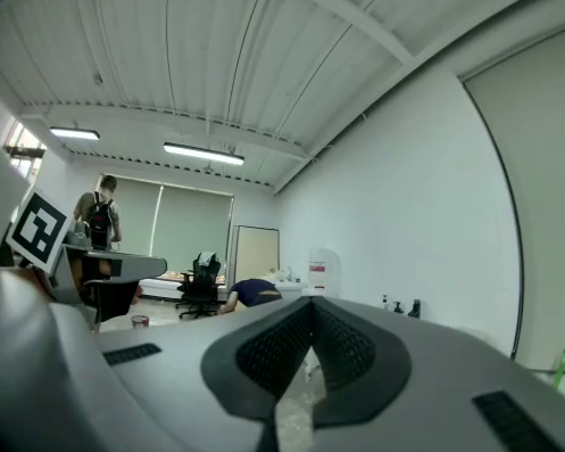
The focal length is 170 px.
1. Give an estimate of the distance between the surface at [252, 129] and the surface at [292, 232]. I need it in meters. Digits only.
1.750
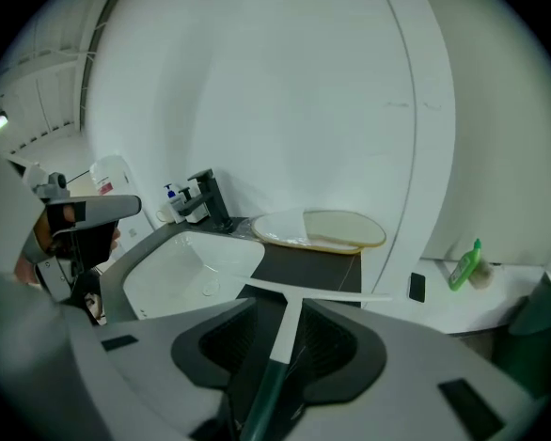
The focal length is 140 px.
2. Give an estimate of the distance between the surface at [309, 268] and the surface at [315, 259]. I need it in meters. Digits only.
0.022
